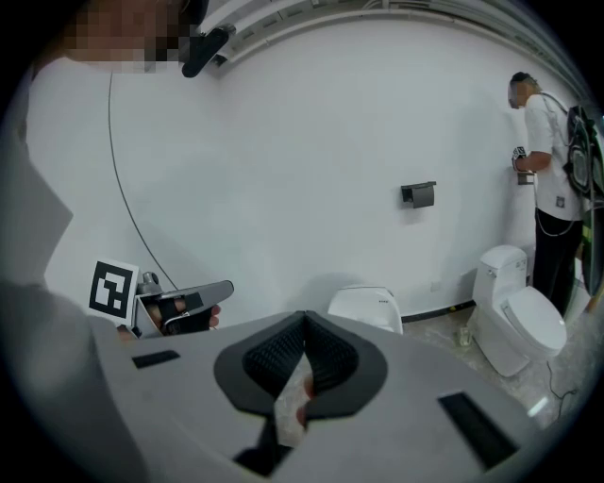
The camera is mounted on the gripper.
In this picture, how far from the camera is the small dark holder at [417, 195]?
624 mm
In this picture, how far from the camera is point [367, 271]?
930 mm
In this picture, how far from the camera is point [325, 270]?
1013 mm
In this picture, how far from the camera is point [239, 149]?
871 mm
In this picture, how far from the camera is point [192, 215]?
597 mm
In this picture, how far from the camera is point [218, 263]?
698 mm
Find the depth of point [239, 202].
977 mm
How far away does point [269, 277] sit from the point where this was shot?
1121 mm
